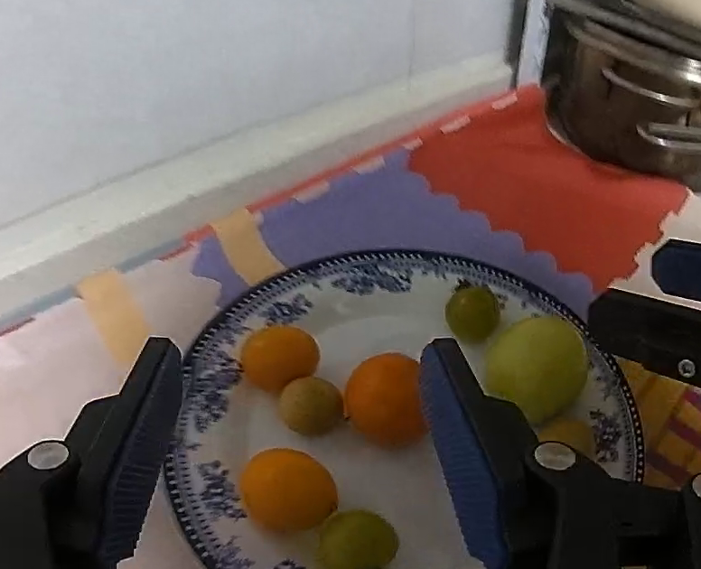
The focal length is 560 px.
Q1. Distance from camera to point x=326, y=485: does it exceed 320 mm? True or false?
A1. False.

Q2. Let me know the depth of point x=405, y=320. Tell me briefly.
A2. Looks like 293 mm.

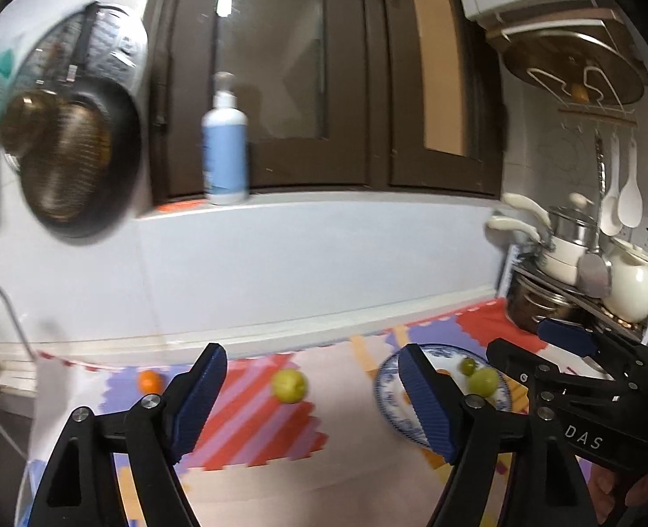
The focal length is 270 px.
Q3. Distance from camera to point x=522, y=308: does it exceed 700 mm? True or false?
A3. False.

Q4. Let me know the depth of point x=374, y=164. Tell me briefly.
A4. Looks like 450 mm.

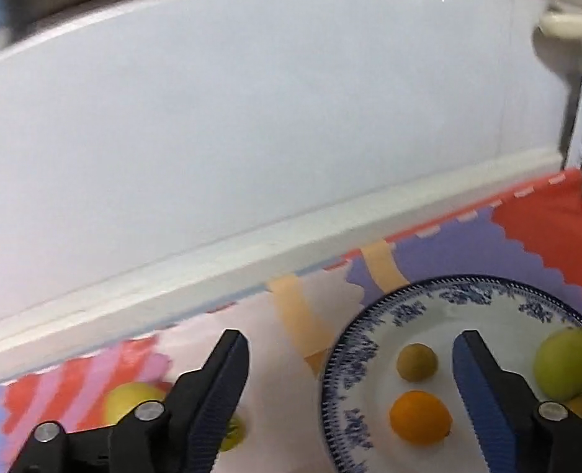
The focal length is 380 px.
Q5. Distance from camera to point x=303, y=161: does it exceed 500 mm? True or false?
A5. False.

Q6. Let me know the depth of point x=393, y=307. Tell me briefly.
A6. Looks like 282 mm.

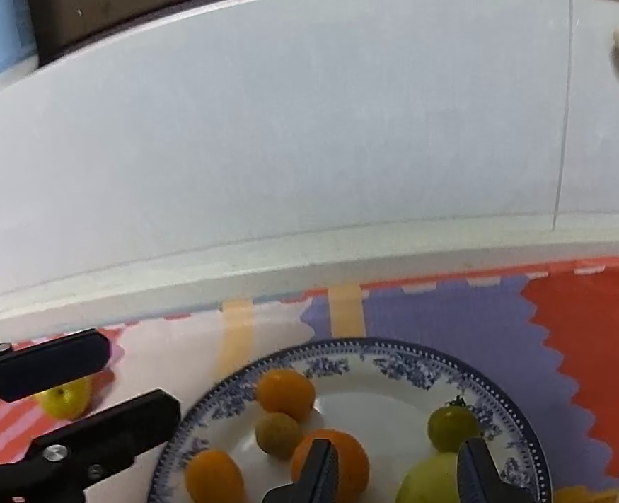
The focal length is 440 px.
Q7. Distance from camera to point x=337, y=349: does it exceed 200 mm? True or false?
A7. True.

Q8. Let me know the depth of point x=66, y=142. Tell me briefly.
A8. Looks like 307 mm.

